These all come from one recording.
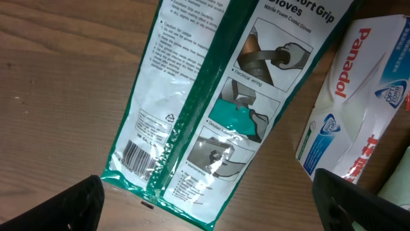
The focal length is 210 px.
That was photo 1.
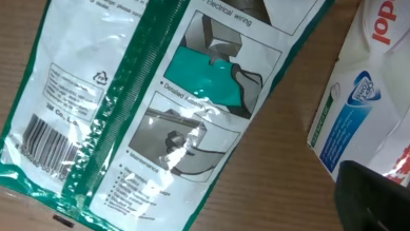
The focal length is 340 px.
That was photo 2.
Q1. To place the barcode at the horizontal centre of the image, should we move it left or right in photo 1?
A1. right

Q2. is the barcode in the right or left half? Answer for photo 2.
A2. left

